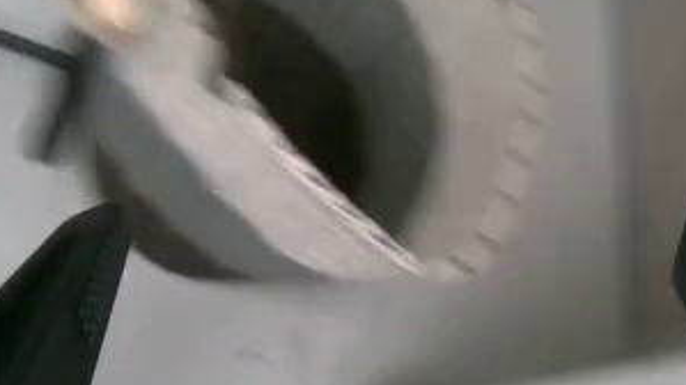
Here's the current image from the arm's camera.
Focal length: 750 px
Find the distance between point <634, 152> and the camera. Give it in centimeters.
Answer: 140.0cm
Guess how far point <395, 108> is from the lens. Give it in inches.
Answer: 34.5in
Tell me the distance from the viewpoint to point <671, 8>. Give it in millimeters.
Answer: 1423mm
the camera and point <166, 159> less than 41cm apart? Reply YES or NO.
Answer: NO
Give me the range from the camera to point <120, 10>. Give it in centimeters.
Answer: 55.5cm
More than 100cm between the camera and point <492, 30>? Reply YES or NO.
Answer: NO
